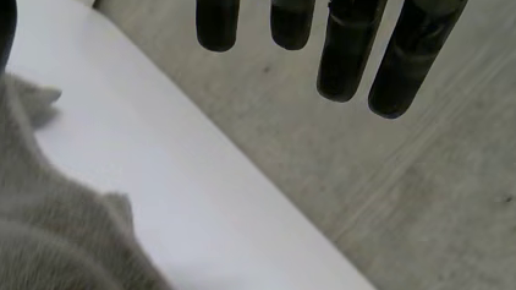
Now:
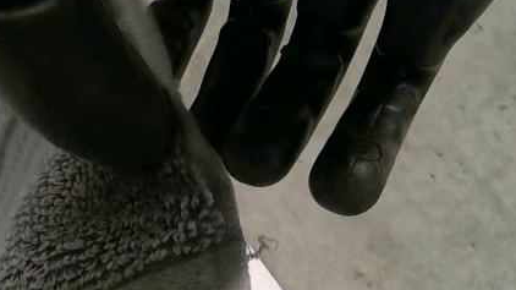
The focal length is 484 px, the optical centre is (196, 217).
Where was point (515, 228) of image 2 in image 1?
out of view
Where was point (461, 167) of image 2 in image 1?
out of view
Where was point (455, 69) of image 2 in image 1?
out of view
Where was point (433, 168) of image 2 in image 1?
out of view
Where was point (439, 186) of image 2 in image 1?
out of view
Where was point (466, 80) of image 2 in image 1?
out of view
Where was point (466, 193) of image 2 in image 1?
out of view
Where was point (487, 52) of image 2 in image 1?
out of view
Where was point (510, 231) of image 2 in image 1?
out of view
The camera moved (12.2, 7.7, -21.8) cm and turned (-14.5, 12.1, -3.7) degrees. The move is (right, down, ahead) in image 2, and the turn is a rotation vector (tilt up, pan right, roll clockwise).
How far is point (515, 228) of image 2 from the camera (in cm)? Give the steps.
Same point in image 1: out of view, so can't triangulate
Depth by eye ≈ 57.5 cm
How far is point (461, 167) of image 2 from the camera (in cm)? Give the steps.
Same point in image 1: out of view, so can't triangulate
Depth by eye ≈ 59.0 cm
